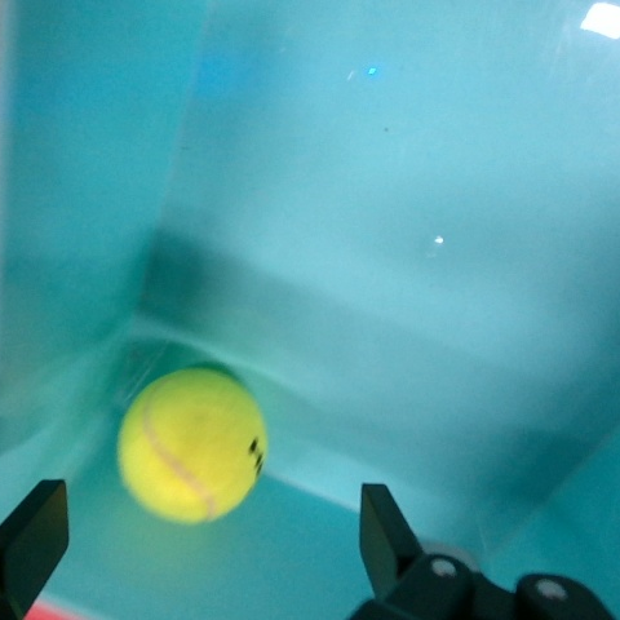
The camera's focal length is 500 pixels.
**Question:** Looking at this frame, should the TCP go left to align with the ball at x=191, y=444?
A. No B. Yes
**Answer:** B

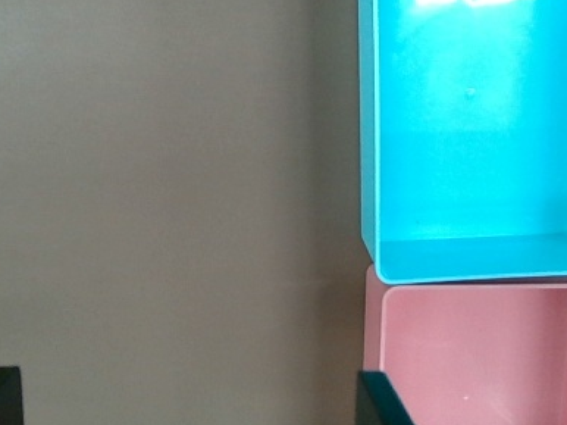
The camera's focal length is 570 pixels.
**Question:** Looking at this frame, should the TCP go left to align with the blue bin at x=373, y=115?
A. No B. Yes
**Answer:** A

